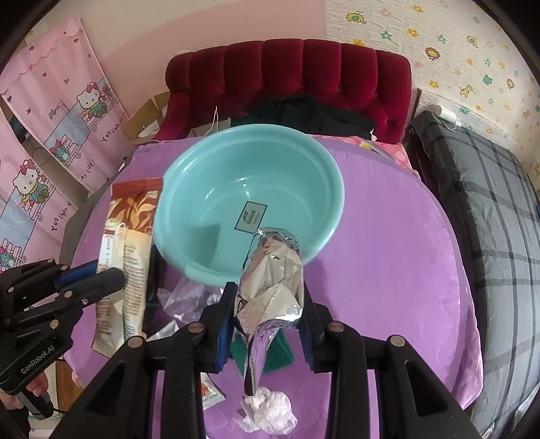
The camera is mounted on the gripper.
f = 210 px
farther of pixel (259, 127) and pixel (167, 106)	pixel (167, 106)
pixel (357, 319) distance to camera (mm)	252
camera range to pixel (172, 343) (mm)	66
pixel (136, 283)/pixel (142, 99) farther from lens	pixel (142, 99)
